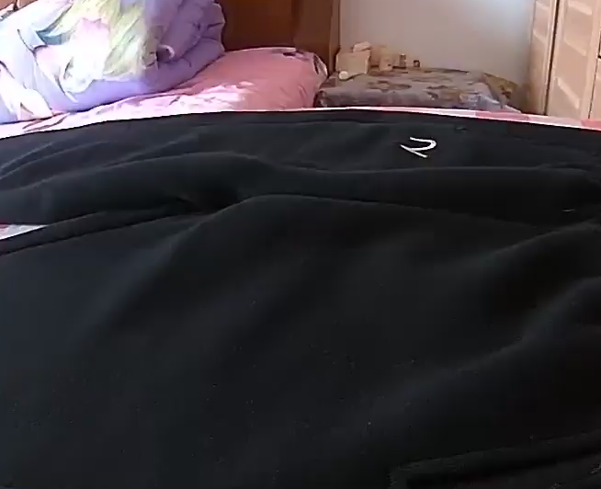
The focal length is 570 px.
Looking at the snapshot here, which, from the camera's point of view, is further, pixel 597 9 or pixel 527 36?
pixel 527 36

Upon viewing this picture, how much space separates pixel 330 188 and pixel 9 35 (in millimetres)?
1373

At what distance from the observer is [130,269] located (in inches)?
13.25

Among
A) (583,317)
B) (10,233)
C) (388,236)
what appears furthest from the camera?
(10,233)

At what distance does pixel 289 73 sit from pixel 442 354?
130.5 centimetres

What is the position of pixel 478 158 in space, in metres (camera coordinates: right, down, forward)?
(0.135, -0.070, 0.427)

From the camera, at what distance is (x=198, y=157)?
15.84 inches

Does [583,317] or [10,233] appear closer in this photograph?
[583,317]

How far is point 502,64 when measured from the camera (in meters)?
1.758

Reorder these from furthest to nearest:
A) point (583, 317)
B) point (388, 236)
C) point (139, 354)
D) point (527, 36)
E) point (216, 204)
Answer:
1. point (527, 36)
2. point (216, 204)
3. point (388, 236)
4. point (139, 354)
5. point (583, 317)

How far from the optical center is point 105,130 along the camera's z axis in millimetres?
621

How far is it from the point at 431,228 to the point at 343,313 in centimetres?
8.6

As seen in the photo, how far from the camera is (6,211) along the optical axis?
46.9 cm

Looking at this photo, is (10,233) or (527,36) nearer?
(10,233)

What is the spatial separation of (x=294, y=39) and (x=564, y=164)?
149.9 centimetres

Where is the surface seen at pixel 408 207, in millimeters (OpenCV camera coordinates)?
(64, -23, 336)

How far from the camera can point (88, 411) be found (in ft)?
0.799

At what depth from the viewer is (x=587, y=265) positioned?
26.9 cm

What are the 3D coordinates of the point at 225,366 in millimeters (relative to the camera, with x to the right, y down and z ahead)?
(-35, 54, 254)

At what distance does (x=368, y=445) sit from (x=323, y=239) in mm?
146

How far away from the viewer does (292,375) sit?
24.2 centimetres

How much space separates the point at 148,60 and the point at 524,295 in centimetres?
119.4

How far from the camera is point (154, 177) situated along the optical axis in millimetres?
401
